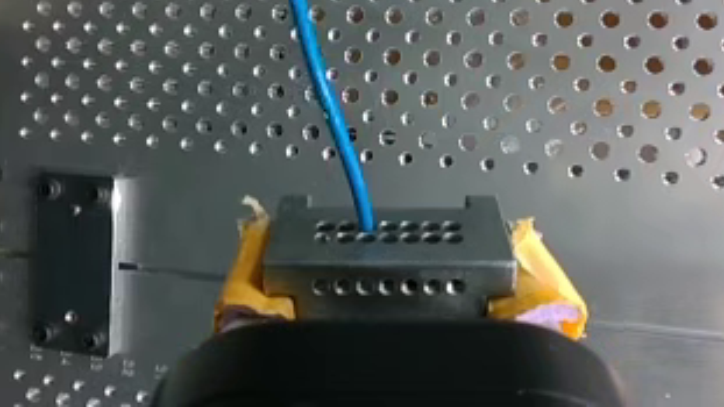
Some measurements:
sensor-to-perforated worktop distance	319 millimeters
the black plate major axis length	97 millimeters
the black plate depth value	386 millimeters
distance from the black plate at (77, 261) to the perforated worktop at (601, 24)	299 millimeters
